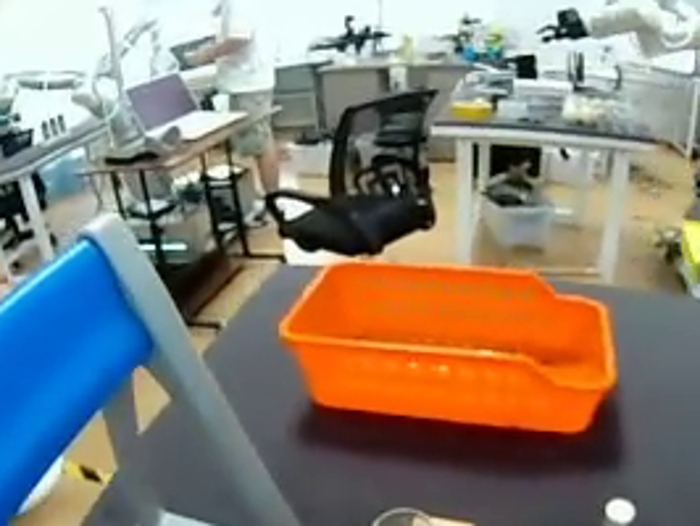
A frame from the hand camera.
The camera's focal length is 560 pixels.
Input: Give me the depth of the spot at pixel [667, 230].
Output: 256.7 cm.
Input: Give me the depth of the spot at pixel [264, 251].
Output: 282.0 cm.
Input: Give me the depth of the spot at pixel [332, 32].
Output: 502.3 cm.
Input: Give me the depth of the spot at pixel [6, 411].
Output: 19.5 cm.
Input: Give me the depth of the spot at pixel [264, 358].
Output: 61.4 cm.
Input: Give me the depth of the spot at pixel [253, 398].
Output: 55.3 cm.
